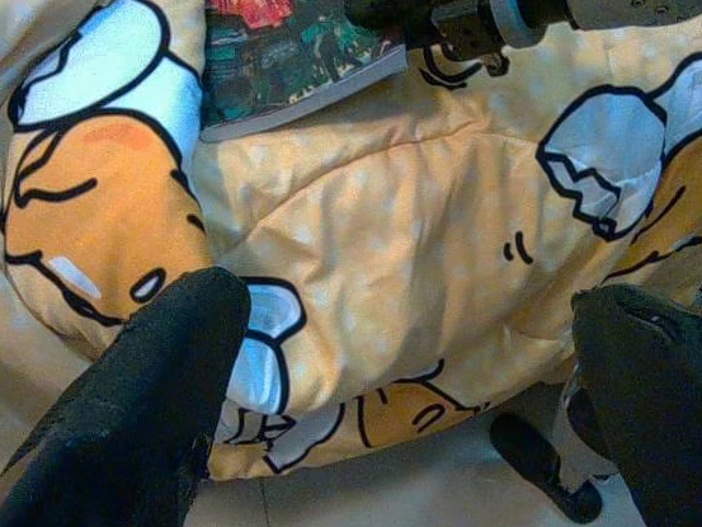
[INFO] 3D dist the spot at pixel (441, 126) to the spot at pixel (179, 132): 17 cm
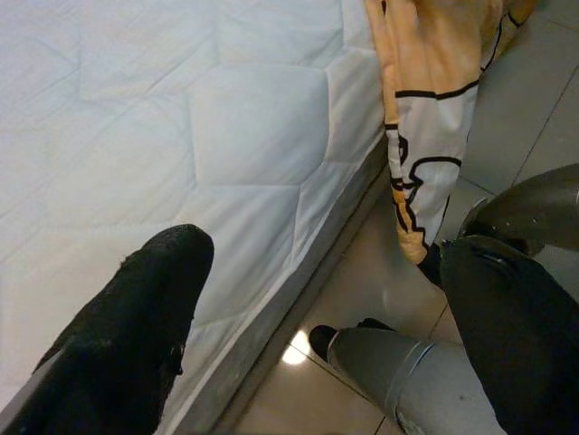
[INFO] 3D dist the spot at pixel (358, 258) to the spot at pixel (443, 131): 50 cm
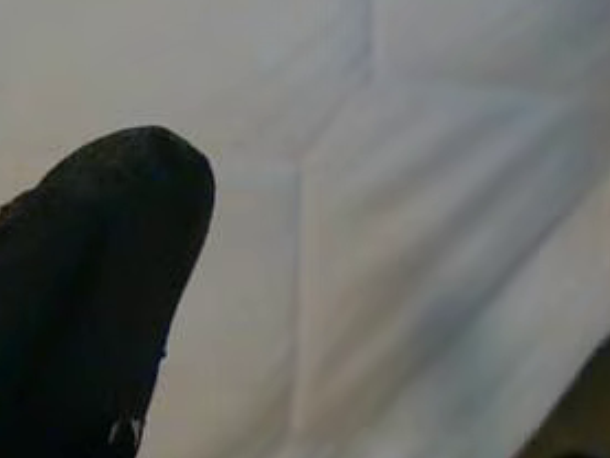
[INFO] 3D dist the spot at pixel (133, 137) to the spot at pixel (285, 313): 18 cm
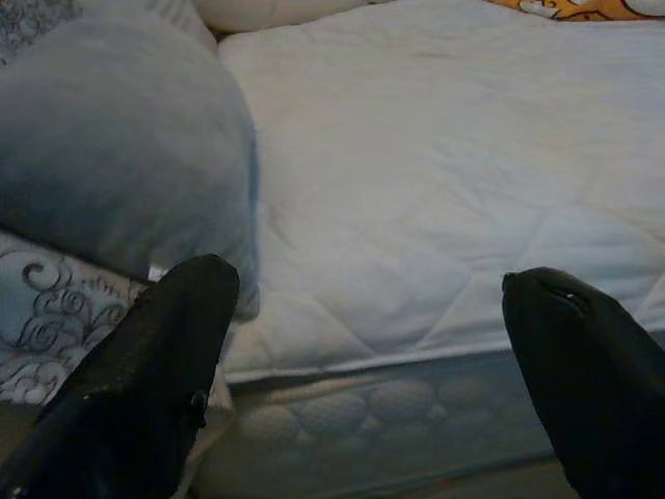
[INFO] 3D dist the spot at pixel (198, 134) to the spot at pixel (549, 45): 83 cm
